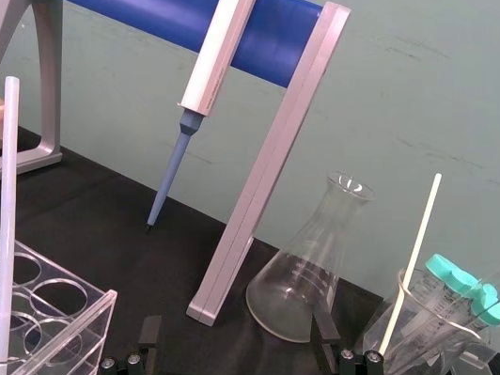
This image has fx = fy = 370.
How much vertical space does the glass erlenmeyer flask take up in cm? about 14.6 cm
